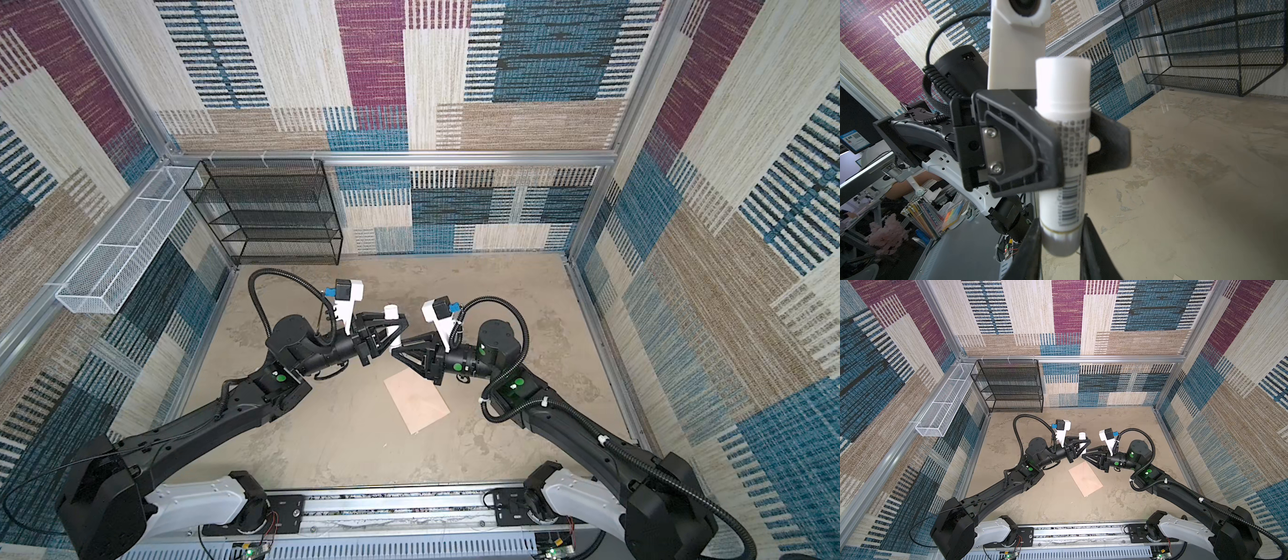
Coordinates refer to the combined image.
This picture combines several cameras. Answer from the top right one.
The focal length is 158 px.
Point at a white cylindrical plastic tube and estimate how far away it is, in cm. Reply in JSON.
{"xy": [1063, 84], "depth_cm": 5.8}
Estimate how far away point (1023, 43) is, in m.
0.119
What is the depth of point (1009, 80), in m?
0.127
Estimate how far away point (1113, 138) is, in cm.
6.5
